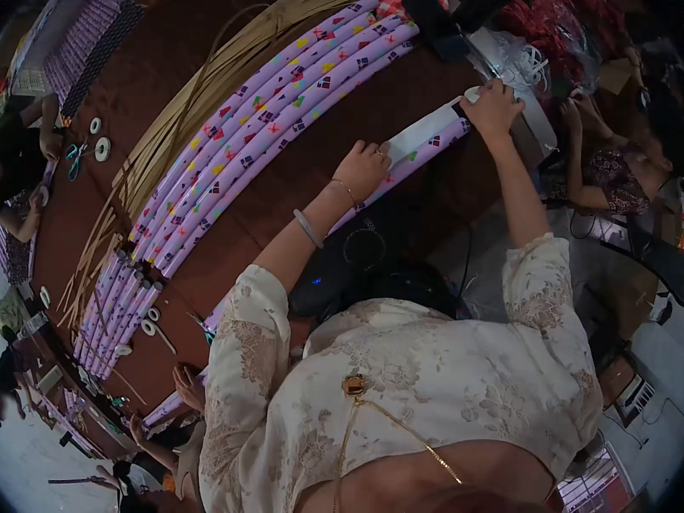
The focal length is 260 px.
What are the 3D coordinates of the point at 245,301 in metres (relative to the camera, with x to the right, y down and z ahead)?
(-0.111, 0.052, 0.286)

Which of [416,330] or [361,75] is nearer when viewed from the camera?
[416,330]

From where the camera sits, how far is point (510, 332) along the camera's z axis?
0.675ft

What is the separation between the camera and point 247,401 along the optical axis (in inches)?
8.74

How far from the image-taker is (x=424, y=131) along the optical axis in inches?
17.01

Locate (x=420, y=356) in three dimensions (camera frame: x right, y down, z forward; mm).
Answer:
(75, 94, 228)

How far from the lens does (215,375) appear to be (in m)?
0.236

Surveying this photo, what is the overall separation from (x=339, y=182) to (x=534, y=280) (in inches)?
11.96

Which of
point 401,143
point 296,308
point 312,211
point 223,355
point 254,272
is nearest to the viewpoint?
point 223,355

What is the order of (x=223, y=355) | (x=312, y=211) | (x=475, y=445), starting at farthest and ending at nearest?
(x=312, y=211)
(x=223, y=355)
(x=475, y=445)

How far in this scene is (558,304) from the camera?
212 mm

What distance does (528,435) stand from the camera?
0.409 ft

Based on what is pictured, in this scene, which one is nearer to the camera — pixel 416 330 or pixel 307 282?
pixel 416 330

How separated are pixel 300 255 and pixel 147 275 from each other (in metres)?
0.459

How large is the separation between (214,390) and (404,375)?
0.193 m

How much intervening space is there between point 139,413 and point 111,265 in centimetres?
74.5

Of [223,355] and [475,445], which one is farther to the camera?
[223,355]

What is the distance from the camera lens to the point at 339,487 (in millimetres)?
136

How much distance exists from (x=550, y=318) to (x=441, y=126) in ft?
1.240

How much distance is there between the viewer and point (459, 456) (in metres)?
0.132

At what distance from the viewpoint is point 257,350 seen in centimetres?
26.8

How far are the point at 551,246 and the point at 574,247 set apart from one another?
185.3cm

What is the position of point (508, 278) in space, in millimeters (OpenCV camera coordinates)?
(237, 30, 318)
